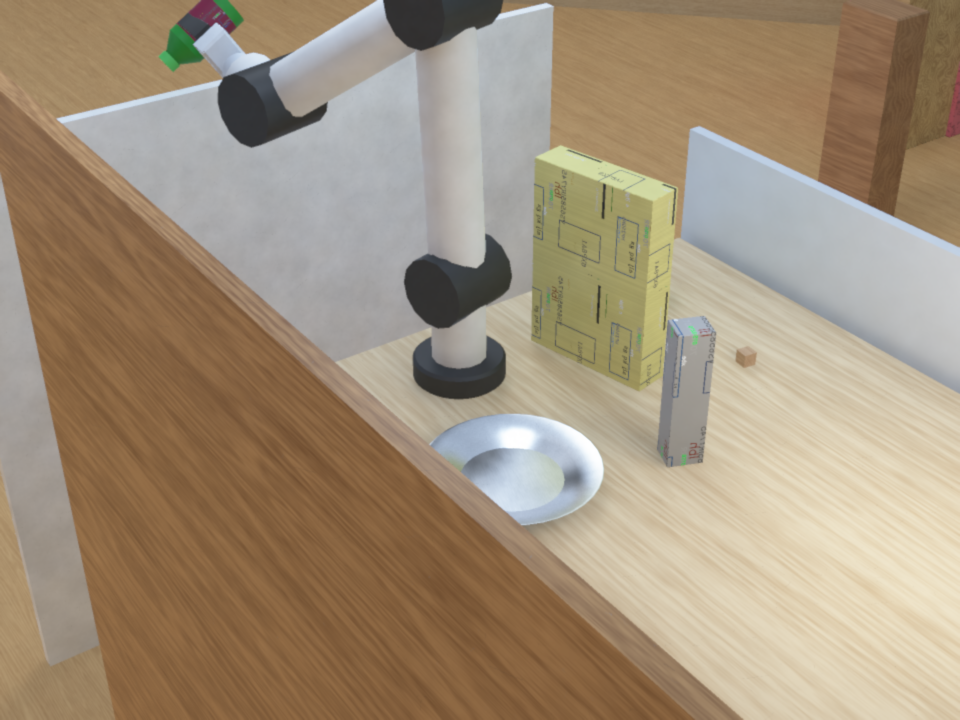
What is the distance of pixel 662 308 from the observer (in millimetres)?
1814

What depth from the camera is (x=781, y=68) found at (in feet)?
15.414

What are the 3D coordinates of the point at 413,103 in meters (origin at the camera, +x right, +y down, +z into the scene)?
(-0.109, -0.422, 2.250)

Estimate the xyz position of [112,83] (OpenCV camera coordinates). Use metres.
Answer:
(-1.237, -0.930, 4.602)

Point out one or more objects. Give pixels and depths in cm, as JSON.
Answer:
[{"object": "bottle", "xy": [185, 40], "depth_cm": 192.7}]

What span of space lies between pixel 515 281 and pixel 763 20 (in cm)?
295.3

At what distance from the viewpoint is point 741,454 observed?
68.20 inches

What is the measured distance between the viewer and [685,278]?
6.943 feet

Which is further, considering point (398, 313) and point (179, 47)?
point (398, 313)

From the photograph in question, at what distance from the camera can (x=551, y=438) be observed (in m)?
1.741

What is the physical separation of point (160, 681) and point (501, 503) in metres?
0.471

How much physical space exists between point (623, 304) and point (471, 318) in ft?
0.661

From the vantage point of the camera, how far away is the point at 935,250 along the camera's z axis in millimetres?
1822

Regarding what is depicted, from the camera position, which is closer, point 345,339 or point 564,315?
point 564,315

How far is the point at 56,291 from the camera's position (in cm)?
148.4

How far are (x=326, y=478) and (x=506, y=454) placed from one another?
74.0cm

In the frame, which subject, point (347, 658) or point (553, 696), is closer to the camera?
point (553, 696)

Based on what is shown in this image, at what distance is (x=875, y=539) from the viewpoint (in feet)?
5.224
